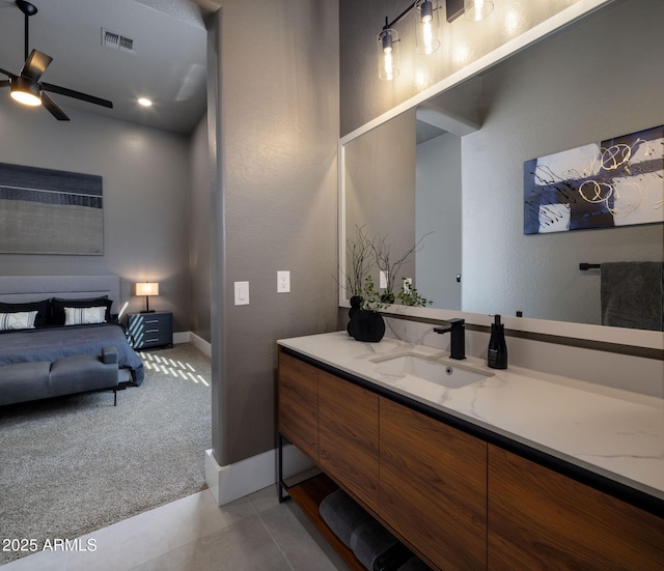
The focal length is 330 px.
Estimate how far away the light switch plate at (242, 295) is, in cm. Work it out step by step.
Edge pixels: (241, 281), (242, 305)
Actual size ≈ 13.1 cm
Size in pixels = √((242 − 241)² + (305 − 281)²) = 24 px
Distance from the camera = focal length × actual size ÷ size in pixels = 330 × 13.1 ÷ 24 = 180.1 cm
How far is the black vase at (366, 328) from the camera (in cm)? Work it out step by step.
Edge pixels: (347, 326), (385, 326)
Actual size ≈ 19.5 cm
Size in pixels = 385 − 347 = 38 px
Distance from the camera = focal length × actual size ÷ size in pixels = 330 × 19.5 ÷ 38 = 169.3 cm
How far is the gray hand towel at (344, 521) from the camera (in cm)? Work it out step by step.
Edge pixels: (338, 488), (349, 547)
Actual size ≈ 26.7 cm
Size in pixels = √((349 − 338)² + (547 − 488)²) = 60 px
Distance from the camera = focal length × actual size ÷ size in pixels = 330 × 26.7 ÷ 60 = 146.8 cm
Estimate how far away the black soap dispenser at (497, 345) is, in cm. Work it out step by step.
Edge pixels: (497, 314), (497, 369)
Actual size ≈ 20.7 cm
Size in pixels = 369 − 314 = 55 px
Distance from the camera = focal length × actual size ÷ size in pixels = 330 × 20.7 ÷ 55 = 124.2 cm
